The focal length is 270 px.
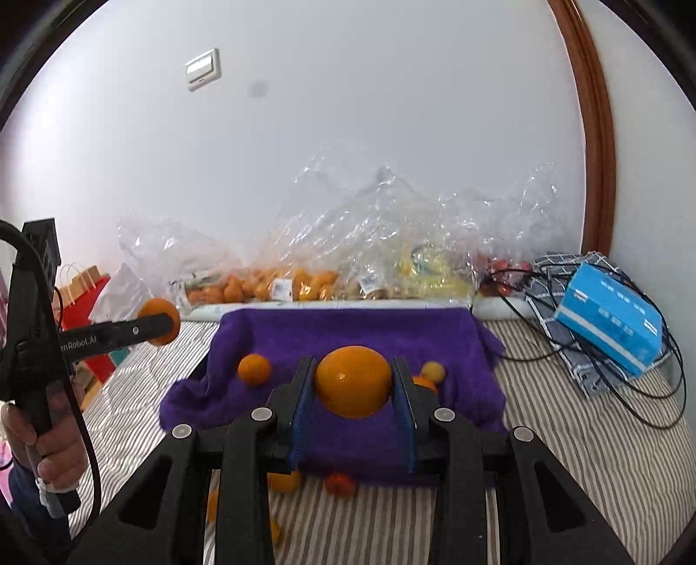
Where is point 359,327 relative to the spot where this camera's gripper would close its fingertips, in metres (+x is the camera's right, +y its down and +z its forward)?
(0.007, 0.006, 0.225)

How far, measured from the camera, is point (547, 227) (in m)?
0.401

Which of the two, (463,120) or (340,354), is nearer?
(340,354)

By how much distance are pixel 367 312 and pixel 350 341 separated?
0.144ft

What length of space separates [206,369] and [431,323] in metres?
0.293

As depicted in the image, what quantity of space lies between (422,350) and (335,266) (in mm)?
222

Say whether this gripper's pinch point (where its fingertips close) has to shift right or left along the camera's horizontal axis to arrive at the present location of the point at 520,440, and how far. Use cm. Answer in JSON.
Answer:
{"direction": "right", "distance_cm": 4.8}

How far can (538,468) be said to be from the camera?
0.160 ft

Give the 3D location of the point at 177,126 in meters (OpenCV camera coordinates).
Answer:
(-0.392, -0.378, 0.412)

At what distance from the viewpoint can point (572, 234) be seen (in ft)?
1.406

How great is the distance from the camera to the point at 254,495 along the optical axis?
0.044 m

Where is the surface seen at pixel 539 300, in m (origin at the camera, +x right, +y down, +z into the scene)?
(0.255, 0.007, 0.305)

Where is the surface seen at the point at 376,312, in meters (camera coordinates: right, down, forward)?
(0.031, 0.022, 0.350)

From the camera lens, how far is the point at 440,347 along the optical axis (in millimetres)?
306

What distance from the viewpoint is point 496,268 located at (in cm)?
35.5

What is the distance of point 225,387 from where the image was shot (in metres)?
0.294

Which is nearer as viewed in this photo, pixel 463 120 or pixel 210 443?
pixel 210 443

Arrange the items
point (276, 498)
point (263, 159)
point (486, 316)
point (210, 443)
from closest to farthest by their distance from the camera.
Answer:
1. point (210, 443)
2. point (276, 498)
3. point (486, 316)
4. point (263, 159)

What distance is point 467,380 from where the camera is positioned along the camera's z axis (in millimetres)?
235

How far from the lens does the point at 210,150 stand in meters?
0.441

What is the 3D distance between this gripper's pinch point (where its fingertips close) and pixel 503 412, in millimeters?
141

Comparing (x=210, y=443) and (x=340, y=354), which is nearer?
(x=210, y=443)

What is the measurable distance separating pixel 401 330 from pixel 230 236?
41.7 centimetres

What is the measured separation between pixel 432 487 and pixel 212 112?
0.679 m

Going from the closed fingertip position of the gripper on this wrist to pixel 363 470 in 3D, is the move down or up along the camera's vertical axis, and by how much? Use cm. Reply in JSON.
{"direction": "down", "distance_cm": 9.8}

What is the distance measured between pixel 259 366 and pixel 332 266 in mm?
228

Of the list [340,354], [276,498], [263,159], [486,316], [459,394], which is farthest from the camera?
[263,159]
